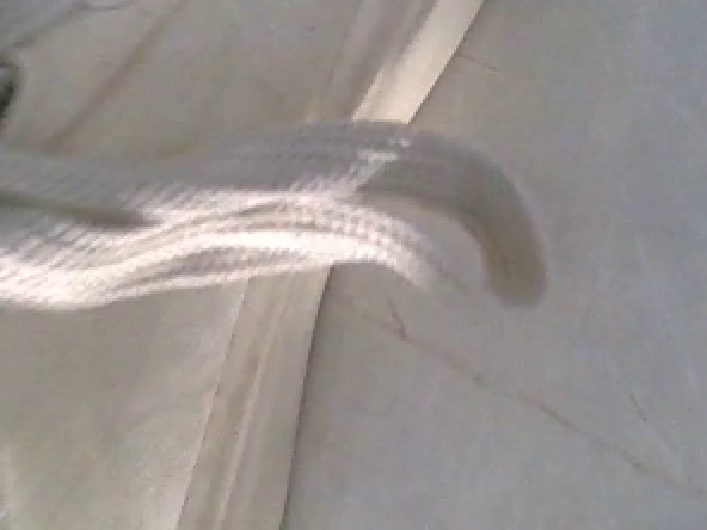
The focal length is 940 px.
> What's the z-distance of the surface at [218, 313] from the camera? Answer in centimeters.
The camera is 14cm from the surface at [218, 313].
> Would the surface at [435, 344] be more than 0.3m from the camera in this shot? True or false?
False
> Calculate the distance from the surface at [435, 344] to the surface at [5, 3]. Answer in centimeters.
About 10cm apart.
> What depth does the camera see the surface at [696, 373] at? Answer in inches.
The camera is 7in from the surface at [696, 373].
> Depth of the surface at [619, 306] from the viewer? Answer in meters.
0.17m or so.
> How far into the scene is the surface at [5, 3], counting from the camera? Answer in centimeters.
Depth: 13cm.
